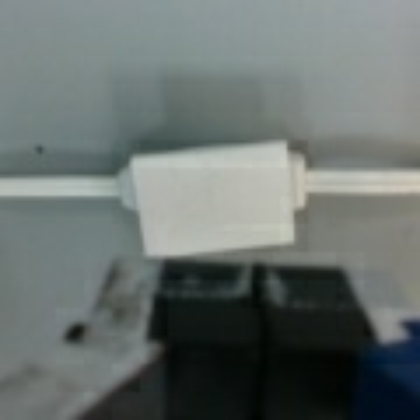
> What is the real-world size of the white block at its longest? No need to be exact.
Somewhere around 4 cm.
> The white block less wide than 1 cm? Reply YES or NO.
NO
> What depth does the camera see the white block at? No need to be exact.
It's roughly 15 cm from the lens.
